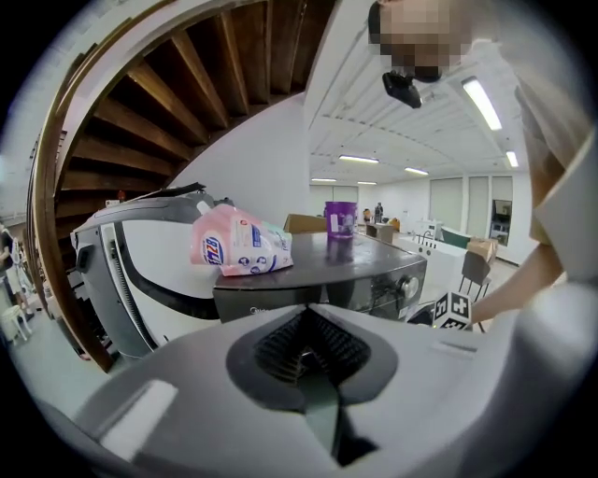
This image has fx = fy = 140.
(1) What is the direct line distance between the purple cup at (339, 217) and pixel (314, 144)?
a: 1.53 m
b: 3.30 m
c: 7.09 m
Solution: b
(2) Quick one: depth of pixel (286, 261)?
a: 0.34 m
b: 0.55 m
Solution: a
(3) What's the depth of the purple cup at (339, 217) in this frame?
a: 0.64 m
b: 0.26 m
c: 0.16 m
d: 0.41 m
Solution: a
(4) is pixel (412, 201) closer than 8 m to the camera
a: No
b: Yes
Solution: b
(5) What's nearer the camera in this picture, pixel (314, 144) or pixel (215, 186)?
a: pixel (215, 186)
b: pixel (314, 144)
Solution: a
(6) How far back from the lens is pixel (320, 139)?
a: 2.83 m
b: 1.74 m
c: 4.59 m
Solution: a
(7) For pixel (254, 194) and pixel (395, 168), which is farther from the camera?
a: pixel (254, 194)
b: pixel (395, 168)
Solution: b
